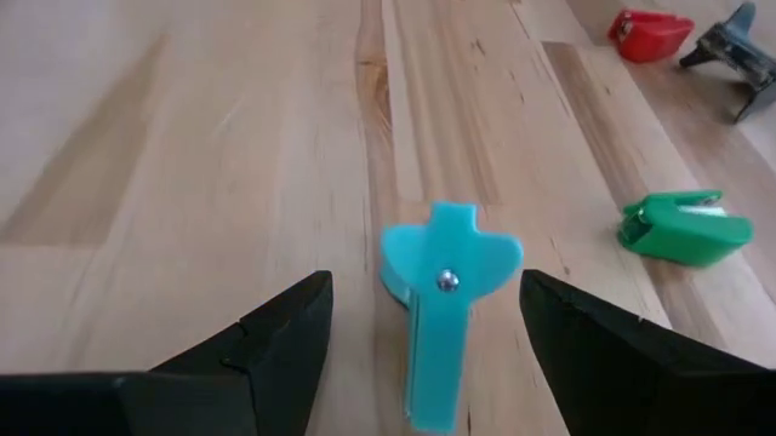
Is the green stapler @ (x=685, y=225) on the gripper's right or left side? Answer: I'd say right.
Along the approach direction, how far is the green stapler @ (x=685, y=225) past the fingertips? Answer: 0.028 meters ahead.
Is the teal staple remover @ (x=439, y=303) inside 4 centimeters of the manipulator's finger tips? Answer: Yes.
